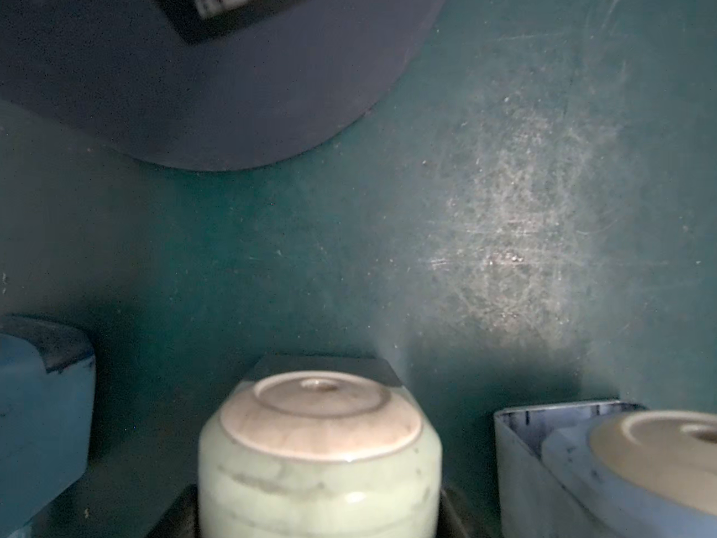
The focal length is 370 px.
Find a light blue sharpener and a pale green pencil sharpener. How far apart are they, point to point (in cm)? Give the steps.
Light blue sharpener: pixel (684, 521), depth ~ 7.3 cm
Pale green pencil sharpener: pixel (318, 492), depth ~ 6.4 cm
Difference across the image ~ 7.2 cm
Depth difference = 7.3 - 6.4 = 0.9 cm
Total distance = sqrt(difference across the image**2 + depth difference**2) = sqrt(7.2**2 + 0.9**2) = 7.3 cm
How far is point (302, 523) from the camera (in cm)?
6.4
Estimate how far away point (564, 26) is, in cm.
14.1
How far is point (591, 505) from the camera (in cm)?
8.8
